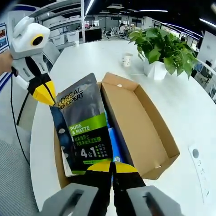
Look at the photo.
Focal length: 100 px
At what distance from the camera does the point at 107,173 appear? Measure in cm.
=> 7.1cm
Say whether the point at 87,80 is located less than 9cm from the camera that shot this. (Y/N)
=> N
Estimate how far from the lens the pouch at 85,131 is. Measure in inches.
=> 5.7in
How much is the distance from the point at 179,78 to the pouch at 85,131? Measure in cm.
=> 74.3cm
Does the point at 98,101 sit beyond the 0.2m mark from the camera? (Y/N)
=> N
